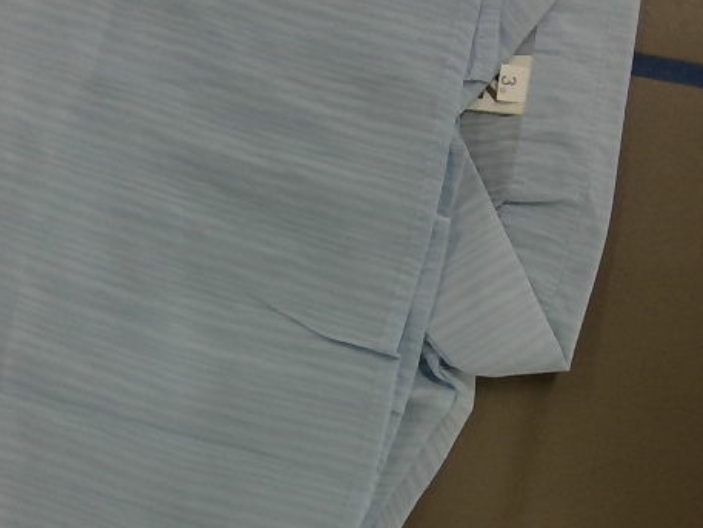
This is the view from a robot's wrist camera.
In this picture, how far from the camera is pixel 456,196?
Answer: 28.6 cm
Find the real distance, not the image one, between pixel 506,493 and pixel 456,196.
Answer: 12.0 cm
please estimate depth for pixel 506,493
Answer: 27.8 cm
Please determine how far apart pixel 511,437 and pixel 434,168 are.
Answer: 11.2 cm
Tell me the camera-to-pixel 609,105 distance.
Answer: 28.4 cm
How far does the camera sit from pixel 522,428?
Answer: 28.0 cm
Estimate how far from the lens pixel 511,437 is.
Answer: 28.0 cm
